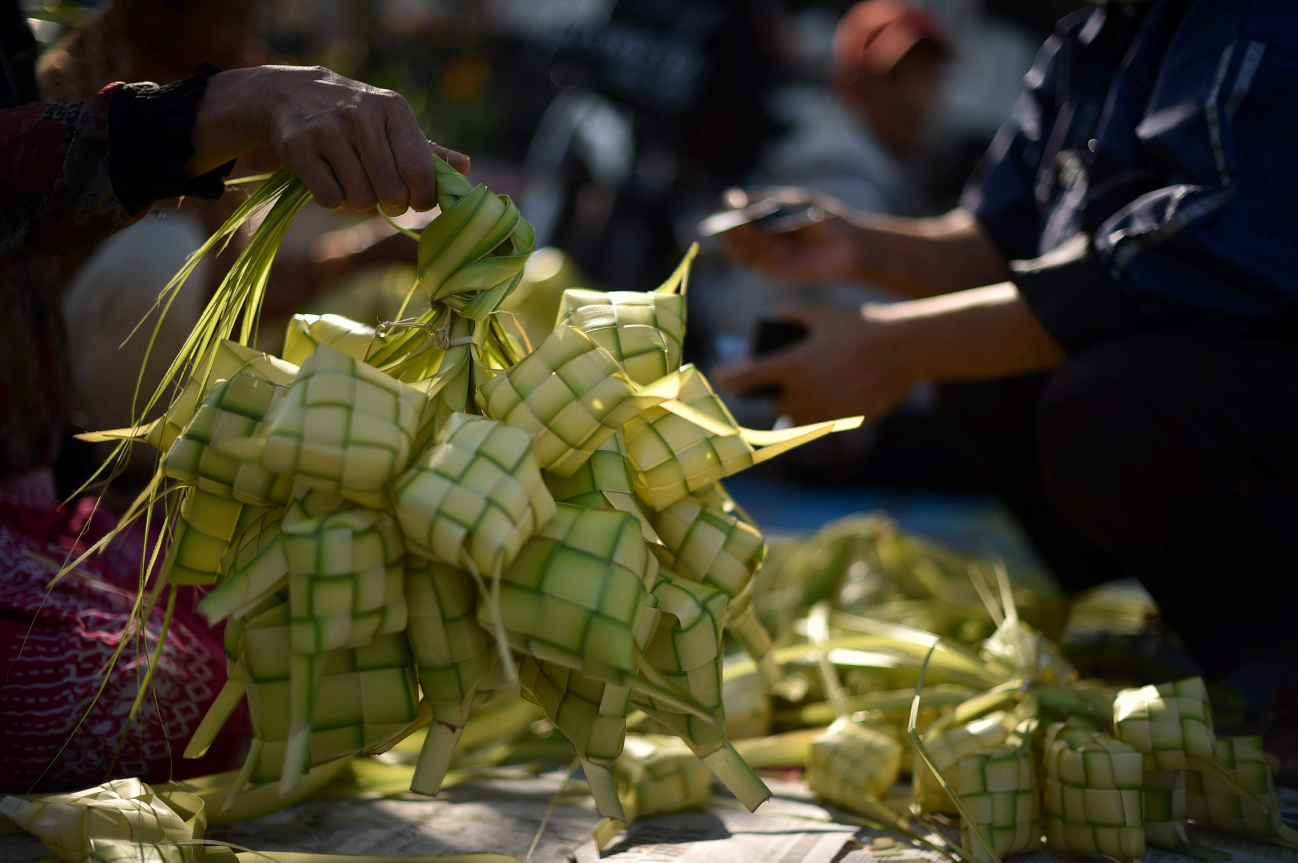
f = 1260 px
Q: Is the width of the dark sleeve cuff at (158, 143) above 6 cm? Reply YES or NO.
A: YES
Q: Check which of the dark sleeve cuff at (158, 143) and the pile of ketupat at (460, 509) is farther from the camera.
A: the dark sleeve cuff
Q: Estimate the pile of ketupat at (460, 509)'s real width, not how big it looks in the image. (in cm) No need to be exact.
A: 39 cm
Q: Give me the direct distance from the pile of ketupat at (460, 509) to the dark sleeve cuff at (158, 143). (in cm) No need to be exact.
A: 32 cm
